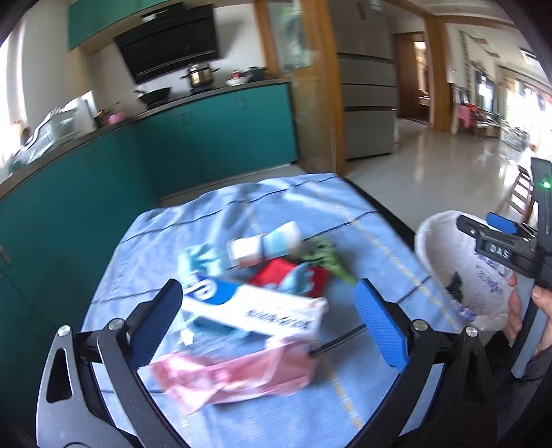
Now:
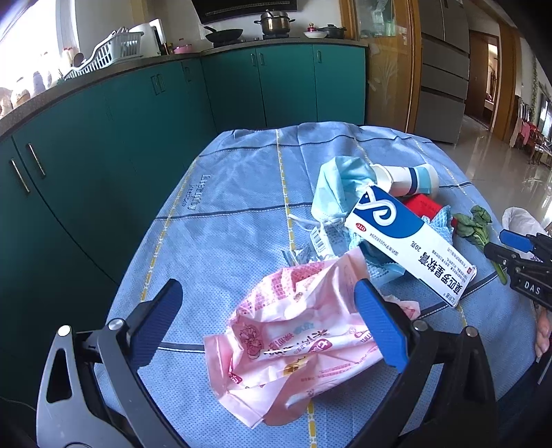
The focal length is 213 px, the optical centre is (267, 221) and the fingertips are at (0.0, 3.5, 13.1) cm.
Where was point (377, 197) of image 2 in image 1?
[200, 280]
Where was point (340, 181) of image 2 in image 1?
[192, 268]
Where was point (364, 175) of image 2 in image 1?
[211, 258]
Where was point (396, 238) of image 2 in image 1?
[218, 305]
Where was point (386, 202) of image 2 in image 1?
[206, 282]
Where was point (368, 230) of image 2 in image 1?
[197, 306]
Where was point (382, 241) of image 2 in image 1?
[209, 312]
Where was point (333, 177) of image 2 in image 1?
[185, 266]
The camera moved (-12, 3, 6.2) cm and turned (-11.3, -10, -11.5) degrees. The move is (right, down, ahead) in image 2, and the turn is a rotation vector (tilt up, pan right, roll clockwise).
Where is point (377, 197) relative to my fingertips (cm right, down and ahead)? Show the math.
In image 1: (200, 280)
Lens distortion: too large to triangulate
Depth ≈ 14.4 cm
Right of the camera ≈ 8.3 cm
Down from the camera ≈ -1.8 cm
Offset = (right, down, depth) - fingertips = (8.3, -1.8, 14.4) - (0.0, 3.5, 13.1) = (8.3, -5.3, 1.3) cm
Would the fingertips close on that exact spot? no
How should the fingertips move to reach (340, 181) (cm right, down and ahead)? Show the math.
In image 1: (192, 268)
Lens distortion: too large to triangulate
Depth ≈ 19.2 cm
Right of the camera ≈ 7.0 cm
Down from the camera ≈ -3.8 cm
Offset = (right, down, depth) - fingertips = (7.0, -3.8, 19.2) - (0.0, 3.5, 13.1) = (7.0, -7.3, 6.1) cm
Would the fingertips close on that exact spot? no
